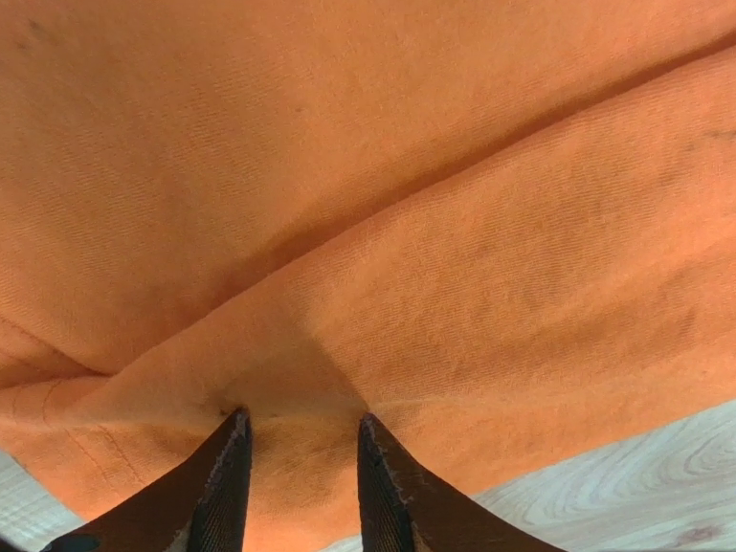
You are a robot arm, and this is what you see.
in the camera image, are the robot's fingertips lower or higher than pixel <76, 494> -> Higher.
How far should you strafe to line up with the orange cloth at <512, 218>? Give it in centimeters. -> 4.1 centimeters right.
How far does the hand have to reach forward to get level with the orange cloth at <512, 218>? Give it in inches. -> Approximately 0.6 inches.
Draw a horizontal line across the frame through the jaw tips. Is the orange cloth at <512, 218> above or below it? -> Above.
